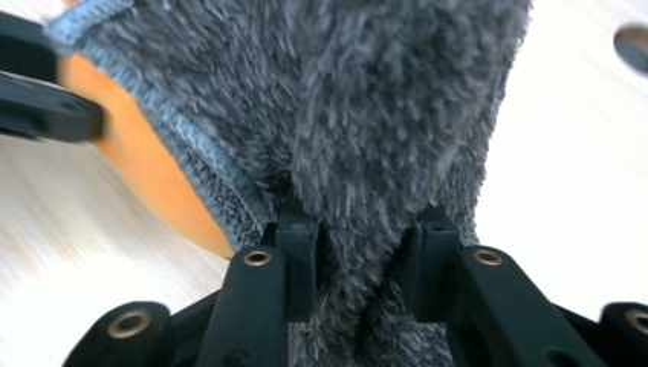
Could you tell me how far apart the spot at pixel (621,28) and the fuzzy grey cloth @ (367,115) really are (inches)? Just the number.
12.2
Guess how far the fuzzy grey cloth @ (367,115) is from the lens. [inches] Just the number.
2.8
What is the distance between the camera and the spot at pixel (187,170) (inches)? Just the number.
3.5
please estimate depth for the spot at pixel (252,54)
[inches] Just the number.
3.3
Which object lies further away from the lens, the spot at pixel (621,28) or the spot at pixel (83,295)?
spot at pixel (621,28)
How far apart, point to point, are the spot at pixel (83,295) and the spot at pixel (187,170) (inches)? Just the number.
5.1
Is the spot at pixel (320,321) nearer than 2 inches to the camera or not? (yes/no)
No
